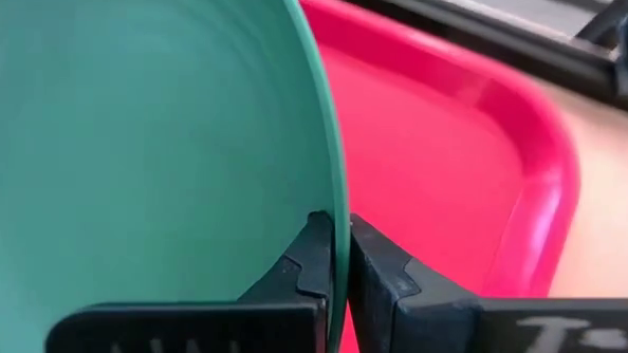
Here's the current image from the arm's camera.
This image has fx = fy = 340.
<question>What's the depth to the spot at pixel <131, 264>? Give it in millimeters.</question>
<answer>152</answer>
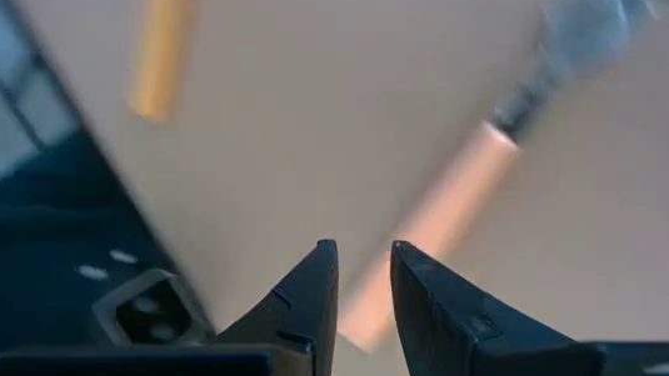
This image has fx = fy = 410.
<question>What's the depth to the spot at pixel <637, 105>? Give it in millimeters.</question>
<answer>133</answer>
